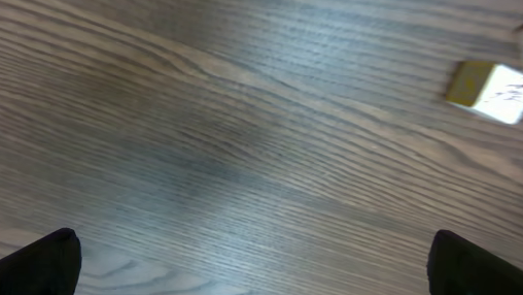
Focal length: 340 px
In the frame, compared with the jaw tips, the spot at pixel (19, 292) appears lower.
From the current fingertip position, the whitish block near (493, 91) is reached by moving 14.8 centimeters right, 0.5 centimeters up and 12.0 centimeters forward.
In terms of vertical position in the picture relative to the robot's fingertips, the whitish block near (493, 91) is further up.
